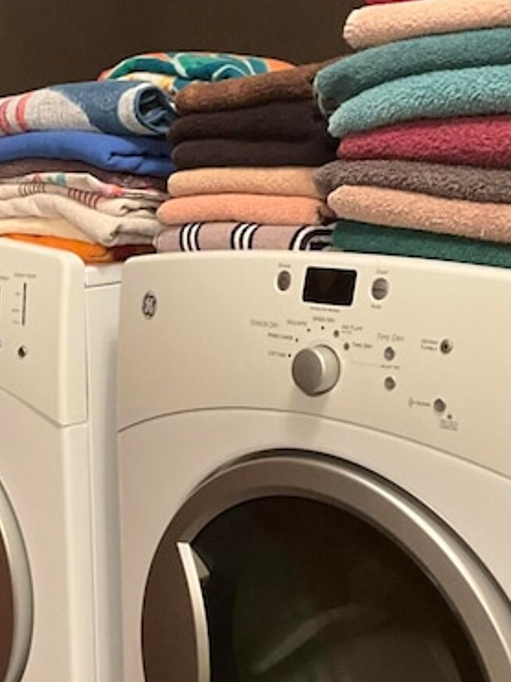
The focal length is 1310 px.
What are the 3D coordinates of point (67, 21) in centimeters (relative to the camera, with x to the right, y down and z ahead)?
(-32, -53, 225)

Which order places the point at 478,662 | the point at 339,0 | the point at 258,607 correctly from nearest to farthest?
1. the point at 478,662
2. the point at 258,607
3. the point at 339,0

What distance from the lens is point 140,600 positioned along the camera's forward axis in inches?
53.4

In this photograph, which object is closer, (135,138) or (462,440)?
(462,440)

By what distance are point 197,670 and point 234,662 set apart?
0.04 metres

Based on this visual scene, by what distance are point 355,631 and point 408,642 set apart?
67 millimetres

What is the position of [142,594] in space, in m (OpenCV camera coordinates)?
(-0.12, 0.26, 1.35)

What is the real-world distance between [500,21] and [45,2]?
1222 millimetres

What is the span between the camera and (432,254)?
3.97 ft

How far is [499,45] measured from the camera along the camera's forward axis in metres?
1.16

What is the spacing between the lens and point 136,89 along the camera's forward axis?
4.94ft

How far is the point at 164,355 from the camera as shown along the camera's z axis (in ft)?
4.26

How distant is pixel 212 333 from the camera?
1.25 m

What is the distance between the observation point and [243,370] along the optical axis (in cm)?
123

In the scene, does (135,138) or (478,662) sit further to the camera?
(135,138)

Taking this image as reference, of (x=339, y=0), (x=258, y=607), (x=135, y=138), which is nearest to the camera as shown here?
(x=258, y=607)

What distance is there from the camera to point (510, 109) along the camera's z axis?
3.78 feet

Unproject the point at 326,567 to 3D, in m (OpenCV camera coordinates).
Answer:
(0.07, 0.21, 1.20)

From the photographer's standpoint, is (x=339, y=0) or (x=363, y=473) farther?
(x=339, y=0)

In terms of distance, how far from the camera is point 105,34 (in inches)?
91.1

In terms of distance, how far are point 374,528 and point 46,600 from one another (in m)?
0.46

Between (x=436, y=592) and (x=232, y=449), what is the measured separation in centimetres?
25

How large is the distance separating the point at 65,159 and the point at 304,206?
1.11 feet
